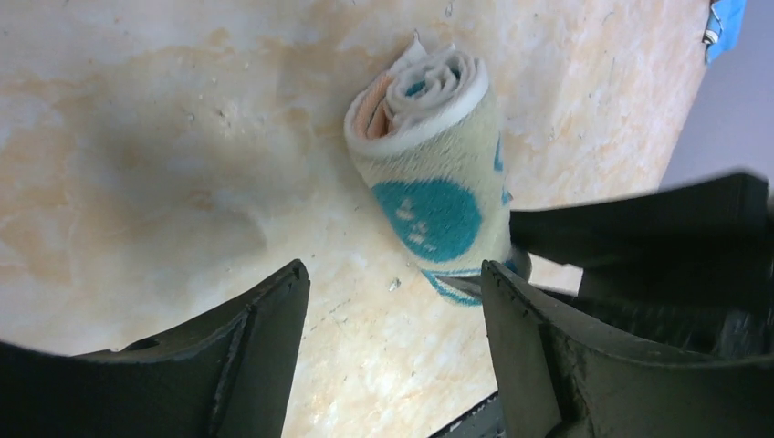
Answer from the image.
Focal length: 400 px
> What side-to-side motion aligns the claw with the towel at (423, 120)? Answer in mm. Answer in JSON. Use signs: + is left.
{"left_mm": -10}
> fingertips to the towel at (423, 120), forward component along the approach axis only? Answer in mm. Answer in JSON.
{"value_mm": 28}
